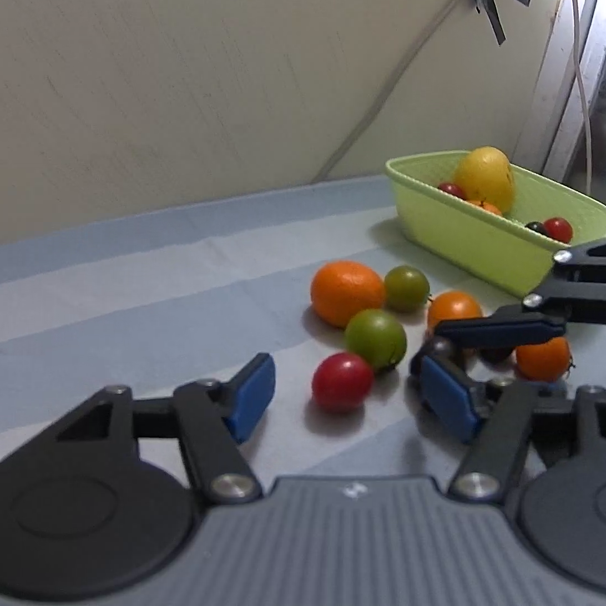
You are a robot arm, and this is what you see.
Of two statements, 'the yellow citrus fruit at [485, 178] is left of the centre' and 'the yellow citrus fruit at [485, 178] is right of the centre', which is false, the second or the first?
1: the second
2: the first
2

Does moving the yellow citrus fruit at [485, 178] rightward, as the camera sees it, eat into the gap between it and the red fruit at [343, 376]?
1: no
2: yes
1

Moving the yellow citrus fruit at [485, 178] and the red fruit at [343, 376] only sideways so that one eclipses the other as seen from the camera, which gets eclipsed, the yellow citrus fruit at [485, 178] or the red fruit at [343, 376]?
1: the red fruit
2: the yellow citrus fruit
2

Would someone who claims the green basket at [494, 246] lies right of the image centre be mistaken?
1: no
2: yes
1

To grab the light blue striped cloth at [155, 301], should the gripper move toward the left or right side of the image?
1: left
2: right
1

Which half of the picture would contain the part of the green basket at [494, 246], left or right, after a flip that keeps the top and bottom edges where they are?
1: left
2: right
1

